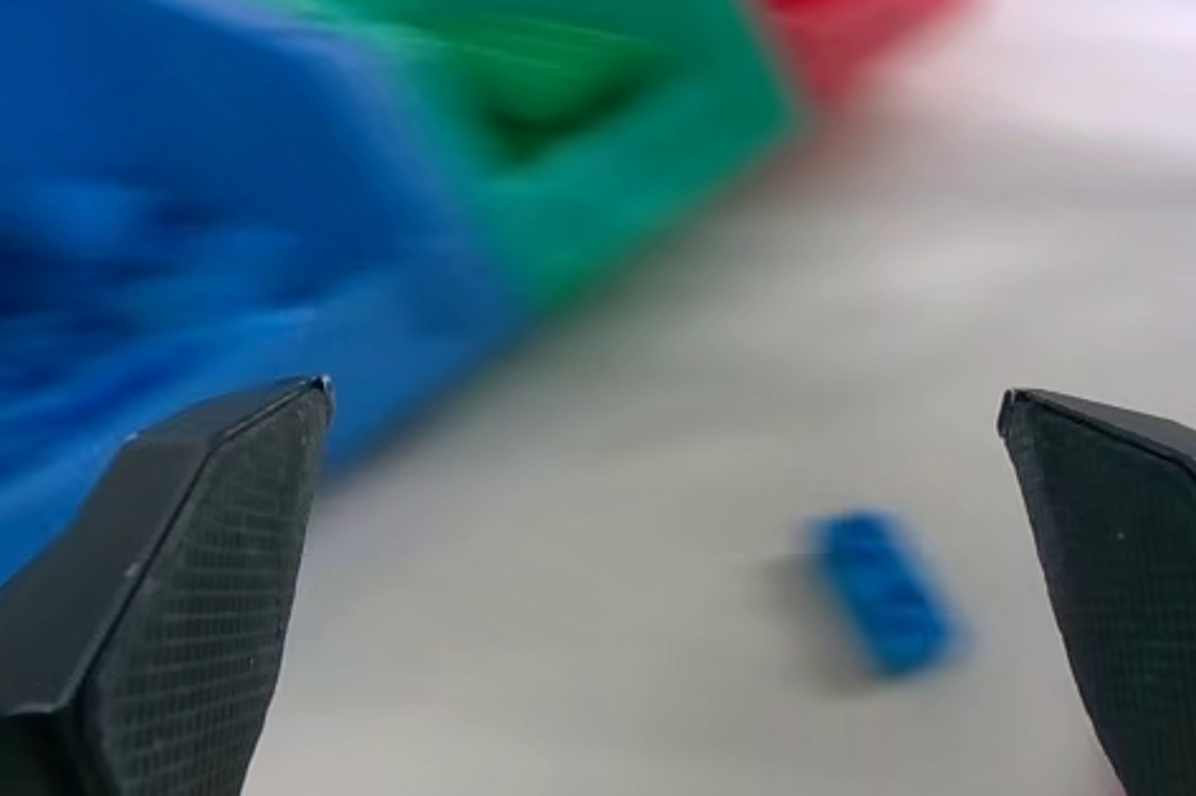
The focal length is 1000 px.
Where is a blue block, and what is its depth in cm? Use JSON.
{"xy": [886, 590], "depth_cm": 18.9}
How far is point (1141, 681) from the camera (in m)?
0.076
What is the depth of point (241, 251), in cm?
24.9
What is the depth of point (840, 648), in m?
0.183
